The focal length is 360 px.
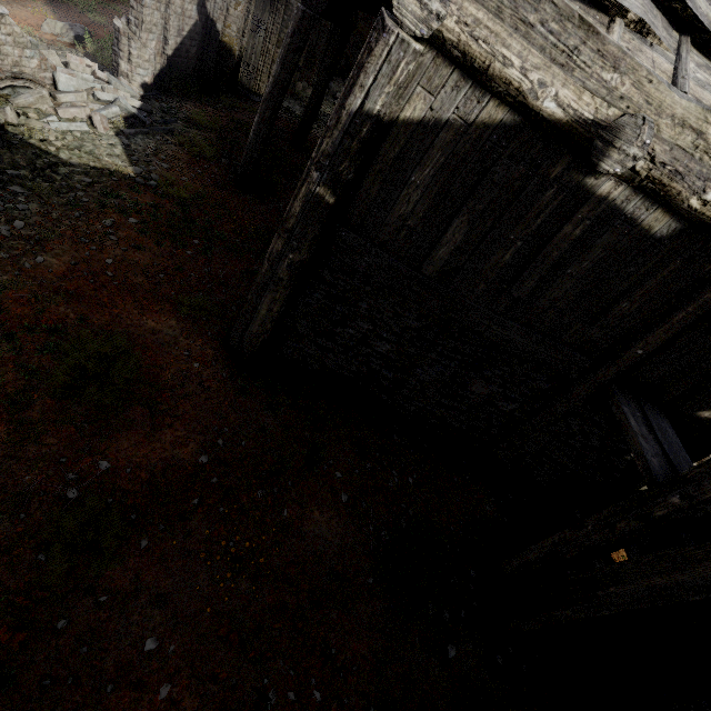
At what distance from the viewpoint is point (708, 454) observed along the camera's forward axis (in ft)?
19.8

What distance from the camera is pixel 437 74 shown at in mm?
3723

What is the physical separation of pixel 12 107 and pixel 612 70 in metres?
10.5

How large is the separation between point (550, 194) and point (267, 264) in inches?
144

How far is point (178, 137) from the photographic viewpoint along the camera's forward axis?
950 cm

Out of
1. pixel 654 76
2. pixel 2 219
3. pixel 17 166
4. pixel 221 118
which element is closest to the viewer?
pixel 654 76

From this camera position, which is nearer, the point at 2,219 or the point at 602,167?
the point at 602,167

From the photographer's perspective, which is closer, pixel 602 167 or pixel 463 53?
pixel 463 53

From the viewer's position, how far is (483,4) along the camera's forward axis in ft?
11.0

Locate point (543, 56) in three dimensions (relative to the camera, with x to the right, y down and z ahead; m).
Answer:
(1.85, -2.94, 3.49)

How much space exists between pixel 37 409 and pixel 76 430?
51 centimetres

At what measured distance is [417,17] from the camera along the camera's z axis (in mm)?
3410

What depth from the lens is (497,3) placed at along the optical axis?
11.0ft

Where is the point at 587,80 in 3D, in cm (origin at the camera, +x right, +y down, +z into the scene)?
(231, -275, 355)

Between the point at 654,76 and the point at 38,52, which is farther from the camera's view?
the point at 38,52

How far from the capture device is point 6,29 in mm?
6867

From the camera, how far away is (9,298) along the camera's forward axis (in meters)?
4.93

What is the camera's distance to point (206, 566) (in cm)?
402

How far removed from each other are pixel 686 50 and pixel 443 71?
2690mm

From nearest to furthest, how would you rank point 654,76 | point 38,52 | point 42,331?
point 654,76, point 42,331, point 38,52

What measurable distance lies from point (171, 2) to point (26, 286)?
9.51 metres

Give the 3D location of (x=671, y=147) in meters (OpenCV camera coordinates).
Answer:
(3.34, -2.20, 3.76)

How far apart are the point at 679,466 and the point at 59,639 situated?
23.7 ft
